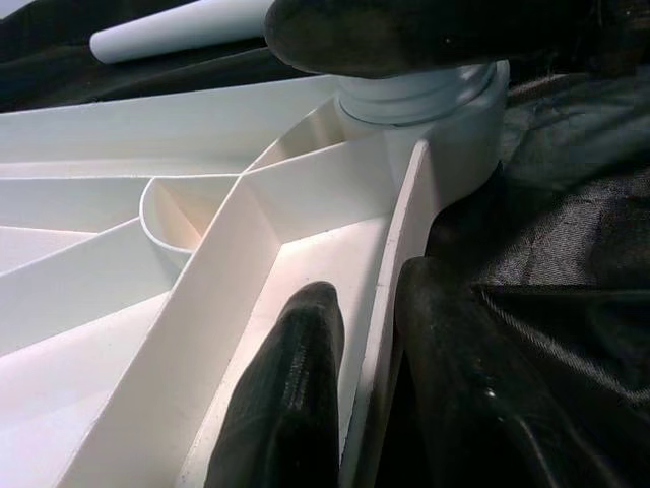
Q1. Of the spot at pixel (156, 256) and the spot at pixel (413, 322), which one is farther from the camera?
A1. the spot at pixel (156, 256)

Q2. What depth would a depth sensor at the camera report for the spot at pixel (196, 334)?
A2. 11.9cm

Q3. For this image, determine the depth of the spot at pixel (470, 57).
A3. 9.5cm

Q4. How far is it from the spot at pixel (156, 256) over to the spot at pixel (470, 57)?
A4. 11.4cm

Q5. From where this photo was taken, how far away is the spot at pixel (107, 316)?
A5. 15.3cm

